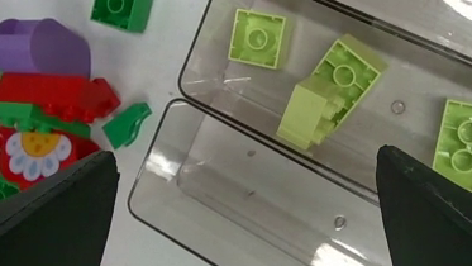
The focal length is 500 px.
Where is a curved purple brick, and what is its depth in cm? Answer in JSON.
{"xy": [25, 46], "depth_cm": 30.8}
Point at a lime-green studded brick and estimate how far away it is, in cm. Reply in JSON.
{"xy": [470, 138], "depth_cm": 27.2}
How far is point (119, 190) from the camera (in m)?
0.367
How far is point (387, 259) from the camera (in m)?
0.311
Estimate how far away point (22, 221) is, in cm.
9.2
